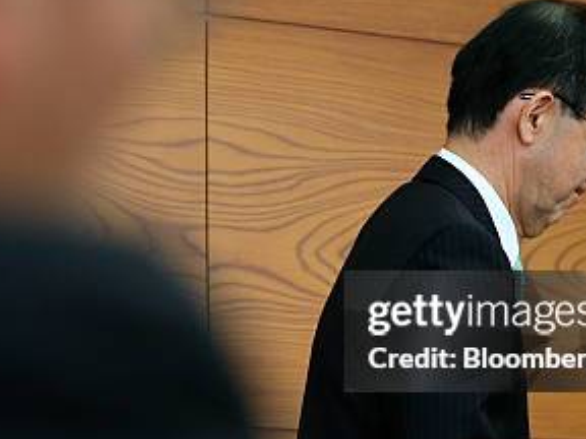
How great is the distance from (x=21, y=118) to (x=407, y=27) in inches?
236

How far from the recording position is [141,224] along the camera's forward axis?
240 inches

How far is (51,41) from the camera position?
1.28 meters

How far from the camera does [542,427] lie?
7.47 metres

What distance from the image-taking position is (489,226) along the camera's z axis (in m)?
4.34

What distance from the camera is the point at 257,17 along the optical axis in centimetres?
690

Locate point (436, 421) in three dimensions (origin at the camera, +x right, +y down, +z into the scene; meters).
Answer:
(0.15, 0.21, 3.99)

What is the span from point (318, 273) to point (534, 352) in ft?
2.54

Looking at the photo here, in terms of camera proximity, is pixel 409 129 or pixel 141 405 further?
pixel 409 129

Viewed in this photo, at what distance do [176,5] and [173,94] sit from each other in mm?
5424

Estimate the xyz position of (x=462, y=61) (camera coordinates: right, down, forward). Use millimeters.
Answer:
(205, -190, 4717)

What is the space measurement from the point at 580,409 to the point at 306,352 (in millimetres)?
819

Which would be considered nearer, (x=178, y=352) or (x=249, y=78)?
(x=178, y=352)

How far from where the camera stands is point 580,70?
4.77 metres

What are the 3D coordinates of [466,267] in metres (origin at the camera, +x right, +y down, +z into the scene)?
(0.18, 0.05, 4.13)

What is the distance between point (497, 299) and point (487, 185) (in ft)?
1.21

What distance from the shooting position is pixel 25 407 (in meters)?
1.24

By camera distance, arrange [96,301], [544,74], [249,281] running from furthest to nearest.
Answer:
1. [249,281]
2. [544,74]
3. [96,301]

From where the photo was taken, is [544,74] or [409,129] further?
[409,129]

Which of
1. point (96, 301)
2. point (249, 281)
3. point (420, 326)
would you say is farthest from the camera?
point (249, 281)

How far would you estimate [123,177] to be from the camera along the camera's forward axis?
21.5 ft

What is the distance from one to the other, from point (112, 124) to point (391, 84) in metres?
5.87

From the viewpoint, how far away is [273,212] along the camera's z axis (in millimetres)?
6938
